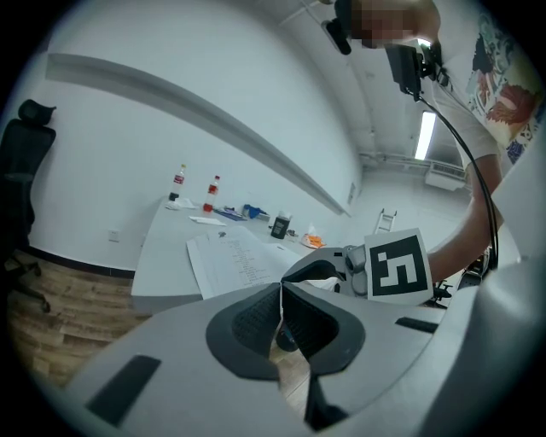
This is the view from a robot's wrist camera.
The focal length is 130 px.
distance camera the spot at column 162, row 183
Measure in meters. Roughly is fine. Digits only.
0.8

Between the spot at column 175, row 171 and the spot at column 360, row 205, what's the distance, in meters? Roughly is fine. Digits only.
4.2

Which is nearer in depth, the spot at column 297, row 130 or the spot at column 360, row 205?
spot at column 297, row 130

How far away does the spot at column 304, row 123 sit from the point where this was shot, in meters? Roughly is fine. Digits only.
1.4

Please compare the spot at column 217, row 198 and the spot at column 175, row 171 and say which is nearer to the camera.
spot at column 175, row 171

How much is the distance from the spot at column 304, row 123 to the spot at column 162, row 183, in meters? Roughly is fine. Digits only.
1.6

What is the distance between the camera and the spot at column 297, row 209, in meters? Roughly is fine. Digits only.
1.9

